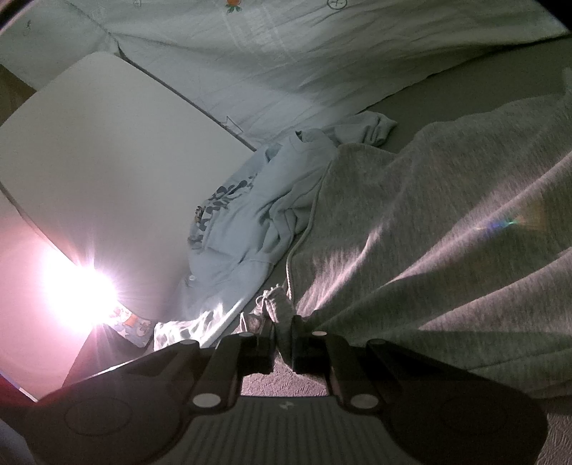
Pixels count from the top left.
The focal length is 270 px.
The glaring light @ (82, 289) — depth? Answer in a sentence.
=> From the viewpoint of this photo, the glaring light @ (82, 289) is 37 cm away.
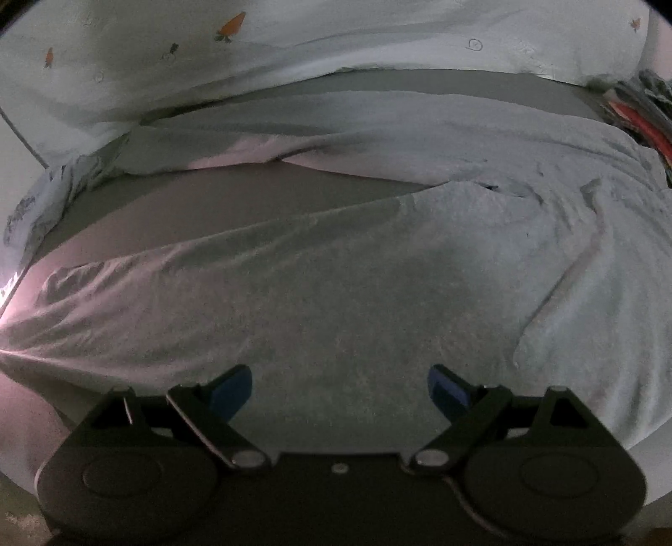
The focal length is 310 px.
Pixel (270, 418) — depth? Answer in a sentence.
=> From the viewpoint of this photo, pixel (270, 418) is 20 cm away.
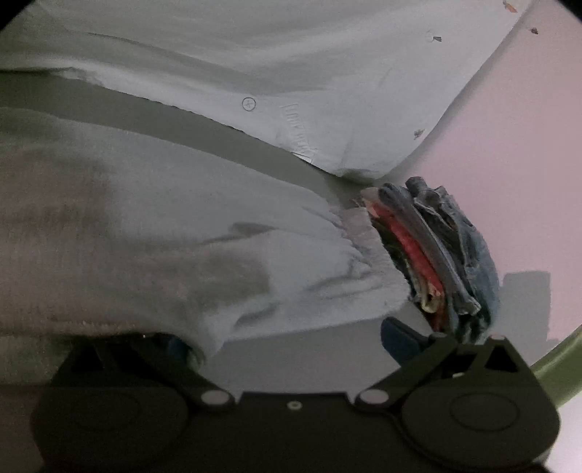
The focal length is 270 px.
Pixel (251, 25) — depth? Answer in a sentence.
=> From the viewpoint of this photo, pixel (251, 25) is 28 cm away.
